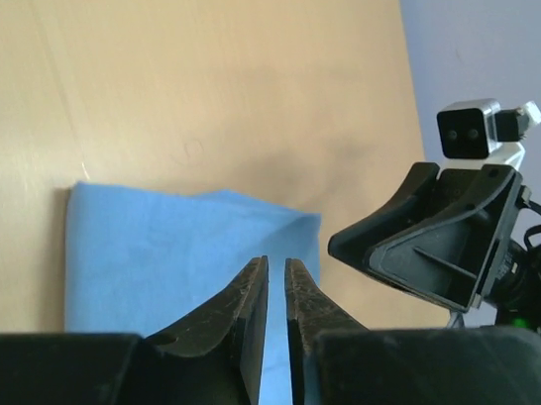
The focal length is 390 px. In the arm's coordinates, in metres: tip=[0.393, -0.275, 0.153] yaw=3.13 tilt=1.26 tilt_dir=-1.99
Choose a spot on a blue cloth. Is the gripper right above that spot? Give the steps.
Blue cloth: at (151, 255)
Going straight down, the gripper lands at: (123, 273)
Gap right in the image ≈ 0.016 m
Gap up in the image ≈ 0.011 m
Image right, in the arm's axes = (cos(yaw), sin(yaw)) = (cos(3.13), sin(3.13)) = (-1.000, 0.012)
Image up, in the arm's axes = (-sin(yaw), cos(yaw)) = (-0.012, -1.000)
Move = gap right * image right + gap up * image up = 0.016 * (-1.000, 0.012) + 0.011 * (-0.012, -1.000) = (-0.016, -0.011) m
Goal = tip + move = (0.393, -0.275) + (-0.016, -0.011) = (0.377, -0.286) m
Length of the move = sqrt((-0.016)^2 + (-0.011)^2) = 0.019 m
Lined up (within 0.02 m)? 0.019 < 0.02, so yes
